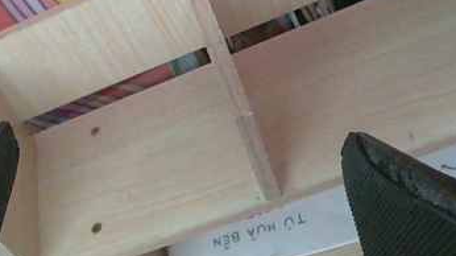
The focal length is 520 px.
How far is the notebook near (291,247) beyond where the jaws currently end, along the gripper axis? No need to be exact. 0.09 m
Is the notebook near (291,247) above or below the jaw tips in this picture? below
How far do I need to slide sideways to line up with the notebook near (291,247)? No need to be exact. 0.09 m right
